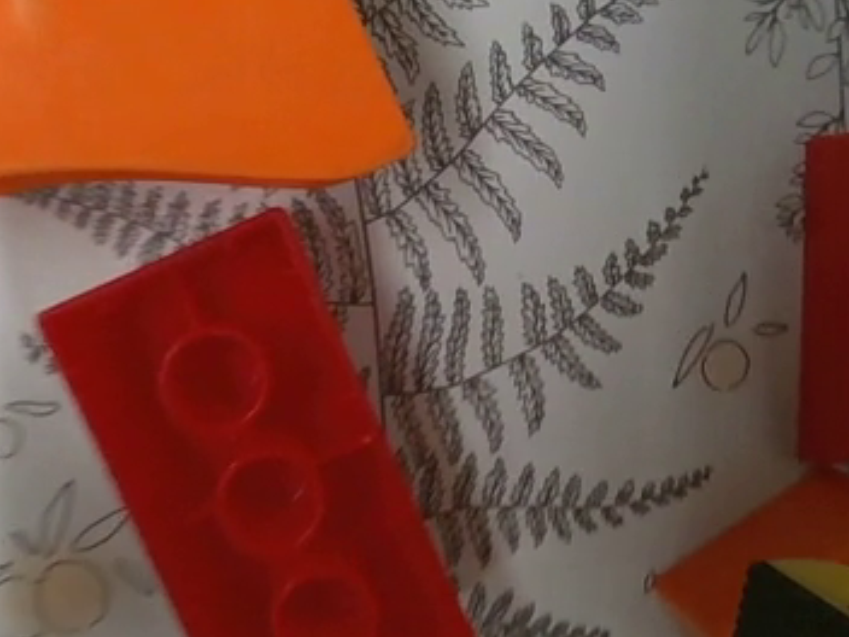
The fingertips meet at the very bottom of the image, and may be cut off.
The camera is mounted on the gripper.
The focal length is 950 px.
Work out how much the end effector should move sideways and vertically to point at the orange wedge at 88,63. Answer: left 2.3 cm, up 4.8 cm
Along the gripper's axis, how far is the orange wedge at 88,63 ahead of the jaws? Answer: 2.9 cm
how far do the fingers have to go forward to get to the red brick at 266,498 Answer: 1.9 cm
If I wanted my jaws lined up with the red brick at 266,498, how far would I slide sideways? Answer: left 0.5 cm
